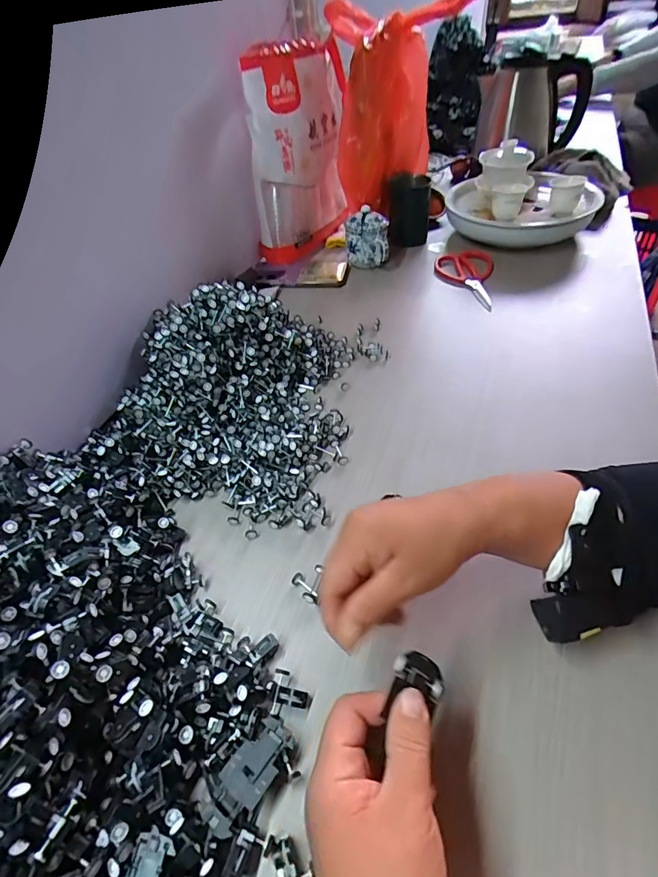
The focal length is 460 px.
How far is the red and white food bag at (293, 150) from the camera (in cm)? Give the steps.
Edge pixels: (285, 40), (310, 252)
True span across the view ~ 35.8 cm
Apparent span = sqrt((310 - 285)**2 + (252 - 40)**2) = 213 px
Depth = focal length * true span / apparent span = 460 * 35.8 / 213 = 77.3 cm
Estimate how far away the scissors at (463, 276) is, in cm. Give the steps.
Edge pixels: (433, 266), (491, 305)
True span across the view ~ 11.1 cm
Apparent span = sqrt((491 - 433)**2 + (305 - 266)**2) = 70 px
Depth = focal length * true span / apparent span = 460 * 11.1 / 70 = 72.9 cm
